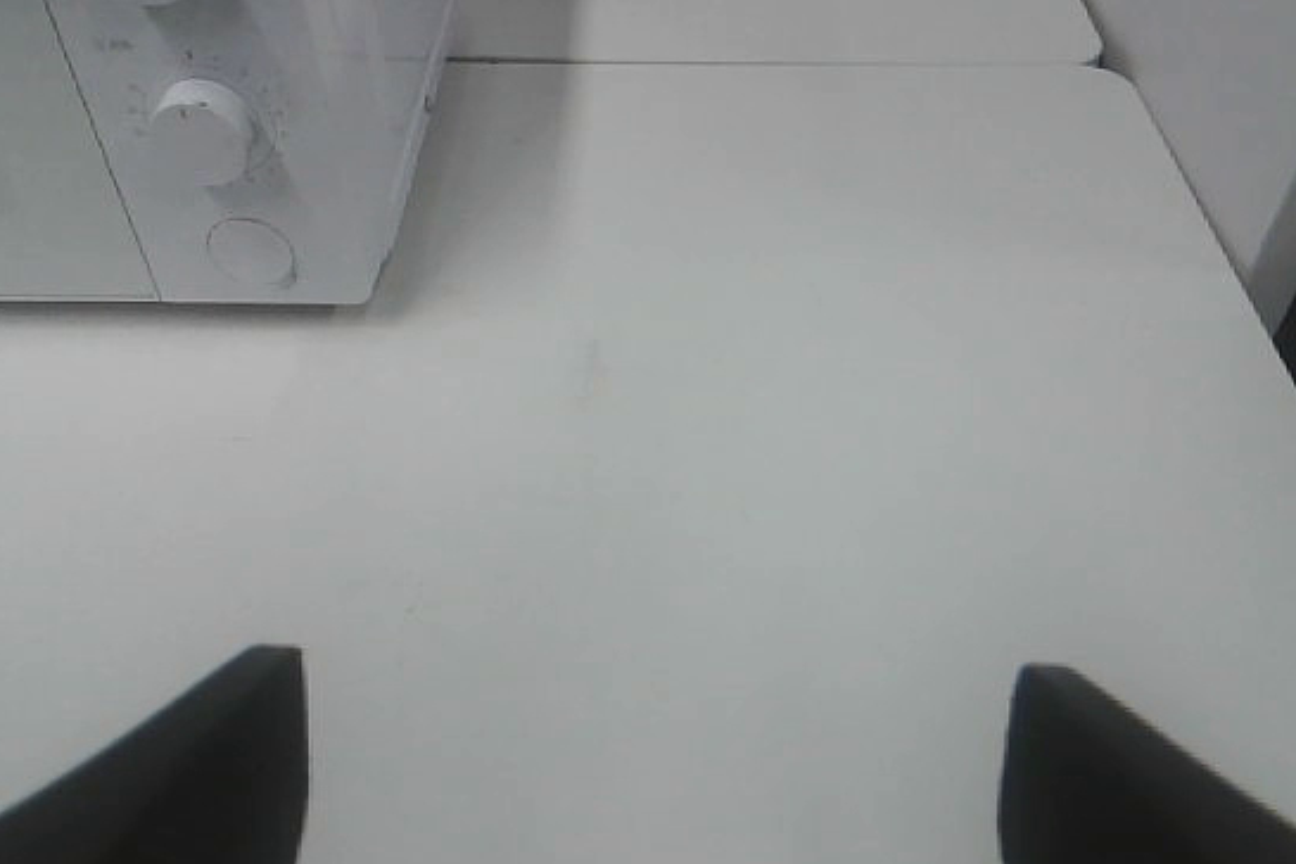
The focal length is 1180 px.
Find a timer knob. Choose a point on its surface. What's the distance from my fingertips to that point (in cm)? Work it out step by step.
Where the fingertips would meet: at (672, 735), depth ≈ 12.0 cm
Timer knob: at (202, 122), depth ≈ 44.2 cm
Forward = object depth − fingertip depth = 44.2 − 12.0 = 32.2 cm
Right of the fingertips ≈ -17.3 cm
Down from the fingertips ≈ -14.4 cm
Distance = √(forward² + right² + down²) = √(32.2² + (-17.3)² + (-14.4)²) = 39.3 cm
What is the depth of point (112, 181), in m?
0.481
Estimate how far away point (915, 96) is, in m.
0.678
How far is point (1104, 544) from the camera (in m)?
0.451
